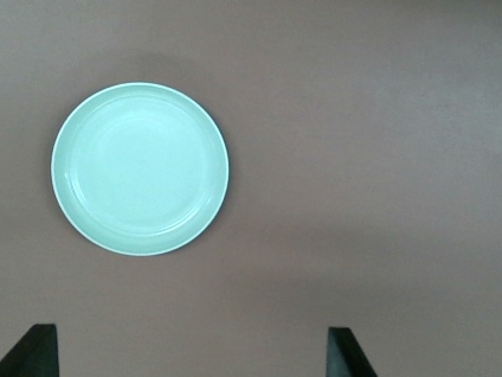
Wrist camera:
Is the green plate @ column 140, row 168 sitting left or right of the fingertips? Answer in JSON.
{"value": "left"}

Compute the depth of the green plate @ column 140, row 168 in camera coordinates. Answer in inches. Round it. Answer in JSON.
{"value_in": 21}

